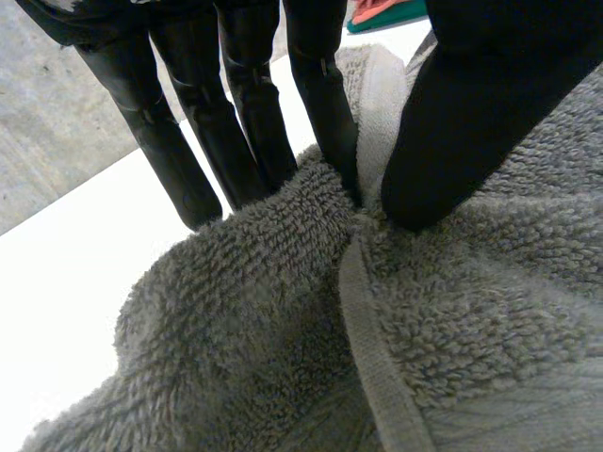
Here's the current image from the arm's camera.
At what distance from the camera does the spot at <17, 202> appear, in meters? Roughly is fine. 0.50 meters, roughly.
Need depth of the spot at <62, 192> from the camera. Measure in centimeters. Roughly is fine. That's 54 centimeters.
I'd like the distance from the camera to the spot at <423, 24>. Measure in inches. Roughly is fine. It's 19 inches away.
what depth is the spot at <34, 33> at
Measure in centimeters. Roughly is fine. I'd say 49 centimeters.
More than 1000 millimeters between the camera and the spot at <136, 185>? No
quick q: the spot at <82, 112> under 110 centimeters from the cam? Yes
